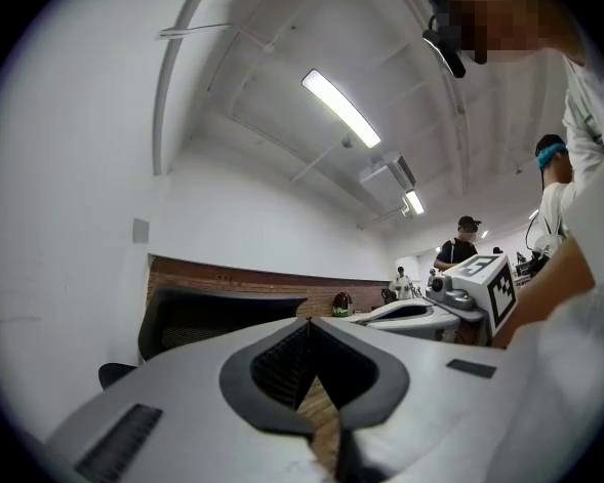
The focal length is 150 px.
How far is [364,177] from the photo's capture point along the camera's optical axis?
8.137ft

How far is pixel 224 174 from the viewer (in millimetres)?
1973

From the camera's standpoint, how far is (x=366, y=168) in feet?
8.122

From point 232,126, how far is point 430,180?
15.110 ft

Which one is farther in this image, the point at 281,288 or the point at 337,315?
the point at 337,315

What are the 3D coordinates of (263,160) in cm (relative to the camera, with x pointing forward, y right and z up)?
(245.9, -68.3, 140.4)

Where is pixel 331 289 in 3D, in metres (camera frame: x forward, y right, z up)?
(2.943, 0.584, -0.957)

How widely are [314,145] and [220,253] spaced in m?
2.268

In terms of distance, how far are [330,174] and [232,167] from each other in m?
1.867

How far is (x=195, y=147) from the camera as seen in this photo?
1.743m

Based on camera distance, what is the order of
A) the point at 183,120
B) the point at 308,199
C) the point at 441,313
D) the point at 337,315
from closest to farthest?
1. the point at 441,313
2. the point at 183,120
3. the point at 337,315
4. the point at 308,199

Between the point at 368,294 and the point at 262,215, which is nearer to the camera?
the point at 262,215

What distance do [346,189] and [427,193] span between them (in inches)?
106.29

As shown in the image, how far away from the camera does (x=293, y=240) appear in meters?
2.544

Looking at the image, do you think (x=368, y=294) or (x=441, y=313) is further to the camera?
(x=368, y=294)

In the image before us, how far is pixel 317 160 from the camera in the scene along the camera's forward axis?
2.455 meters

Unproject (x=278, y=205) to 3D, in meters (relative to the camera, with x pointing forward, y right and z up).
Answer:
(2.513, -0.394, 0.597)

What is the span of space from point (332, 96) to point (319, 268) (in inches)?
100.20

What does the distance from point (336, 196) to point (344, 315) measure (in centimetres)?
256.1

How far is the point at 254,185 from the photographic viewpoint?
7.527 feet

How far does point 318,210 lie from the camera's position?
10.495 feet

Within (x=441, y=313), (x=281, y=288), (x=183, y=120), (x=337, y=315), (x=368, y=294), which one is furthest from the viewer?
(x=368, y=294)

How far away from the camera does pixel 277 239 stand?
2.330 m
